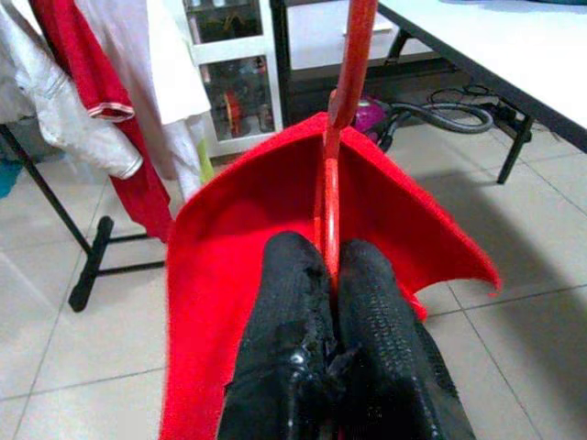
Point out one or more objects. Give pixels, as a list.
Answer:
- red hanger (341, 120)

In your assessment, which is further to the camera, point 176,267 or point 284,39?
point 284,39

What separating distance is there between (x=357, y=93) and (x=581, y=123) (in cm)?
27.9

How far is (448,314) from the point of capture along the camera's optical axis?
2.980ft

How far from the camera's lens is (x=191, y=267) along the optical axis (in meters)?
0.141

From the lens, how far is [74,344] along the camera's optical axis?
0.936m

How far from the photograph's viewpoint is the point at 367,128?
1343 millimetres

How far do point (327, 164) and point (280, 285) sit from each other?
4.4cm

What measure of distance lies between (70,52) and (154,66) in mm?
129

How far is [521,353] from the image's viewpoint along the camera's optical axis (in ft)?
2.731

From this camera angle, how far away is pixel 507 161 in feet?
3.850

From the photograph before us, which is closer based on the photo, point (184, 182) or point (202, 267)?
point (202, 267)

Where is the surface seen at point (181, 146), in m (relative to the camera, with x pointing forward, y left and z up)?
(0.808, 0.243, 0.156)

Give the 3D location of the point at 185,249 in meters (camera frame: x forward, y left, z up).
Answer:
(0.139, 0.040, -0.012)

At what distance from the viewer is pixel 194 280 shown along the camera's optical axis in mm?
142

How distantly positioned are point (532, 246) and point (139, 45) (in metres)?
1.087

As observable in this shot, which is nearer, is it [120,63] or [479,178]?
[120,63]

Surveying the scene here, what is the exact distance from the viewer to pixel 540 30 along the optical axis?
0.414 m
